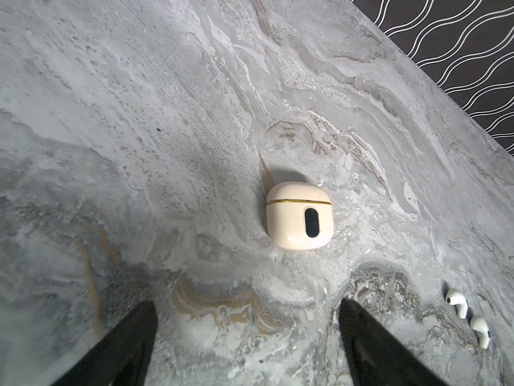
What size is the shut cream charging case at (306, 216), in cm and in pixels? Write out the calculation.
True span ≈ 5.2 cm
Endpoints: (265, 216), (333, 216)
Span in pixels = 333 - 265 = 68 px
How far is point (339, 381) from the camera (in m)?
0.162
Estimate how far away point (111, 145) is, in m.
0.133
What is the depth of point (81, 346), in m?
0.107
